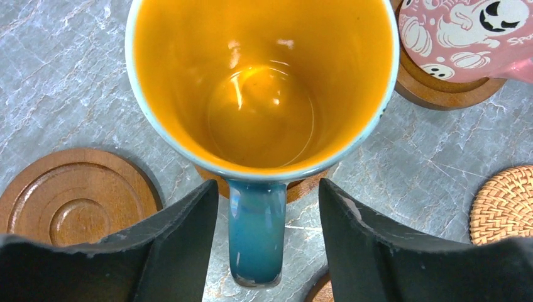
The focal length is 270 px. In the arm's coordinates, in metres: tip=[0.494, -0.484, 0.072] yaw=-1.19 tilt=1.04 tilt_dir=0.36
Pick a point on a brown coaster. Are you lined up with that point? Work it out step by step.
Brown coaster: at (80, 194)
Spot straight below the gripper: (267, 185)
Error right in the picture: about -0.129 m
Error up in the picture: about -0.003 m
Picture right, in the arm's axes = (cos(yaw), sin(yaw)) = (cos(-1.19), sin(-1.19)) = (0.372, -0.928)
Picture up, in the arm's axes = (-sin(yaw), cos(yaw)) = (0.928, 0.372)
Move = error right * picture right + error up * picture up = -0.129 * (0.372, -0.928) + (-0.003) * (0.928, 0.372) = (-0.051, 0.119) m
Goal = tip + move = (0.494, -0.484) + (-0.051, 0.119) = (0.443, -0.365) m
Length of the move = sqrt((-0.051)^2 + 0.119^2) = 0.129 m
Lined up (within 0.02 m)? 0.129 >= 0.02, so no
